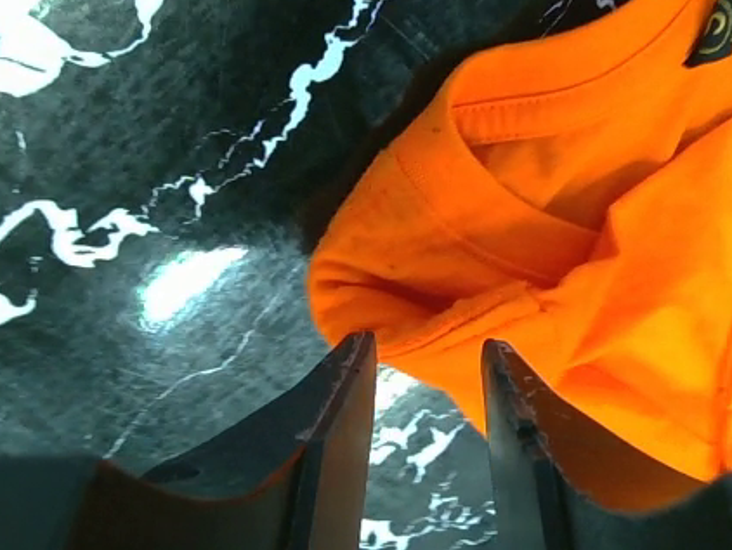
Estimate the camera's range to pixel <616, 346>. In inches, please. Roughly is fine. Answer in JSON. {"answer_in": 7}
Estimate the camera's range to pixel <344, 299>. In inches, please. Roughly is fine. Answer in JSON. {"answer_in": 7}
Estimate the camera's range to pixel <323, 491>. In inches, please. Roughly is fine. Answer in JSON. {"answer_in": 3}
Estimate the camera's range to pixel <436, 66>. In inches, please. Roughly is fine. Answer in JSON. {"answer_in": 7}
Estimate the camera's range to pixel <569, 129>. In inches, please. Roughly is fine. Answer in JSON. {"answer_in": 7}
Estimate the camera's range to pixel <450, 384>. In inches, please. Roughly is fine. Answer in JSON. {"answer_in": 7}
